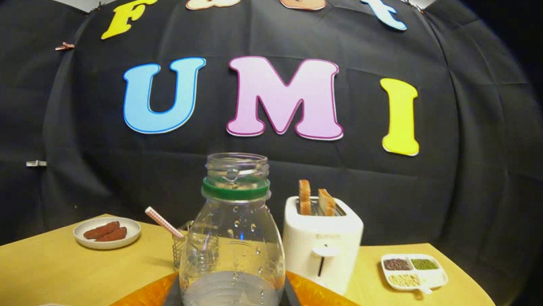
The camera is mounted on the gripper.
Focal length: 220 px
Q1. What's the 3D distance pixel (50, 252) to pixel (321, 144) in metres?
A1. 0.817 metres

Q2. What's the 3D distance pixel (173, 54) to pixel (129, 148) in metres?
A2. 0.422 metres

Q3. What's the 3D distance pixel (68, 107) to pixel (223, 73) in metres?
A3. 0.776 metres

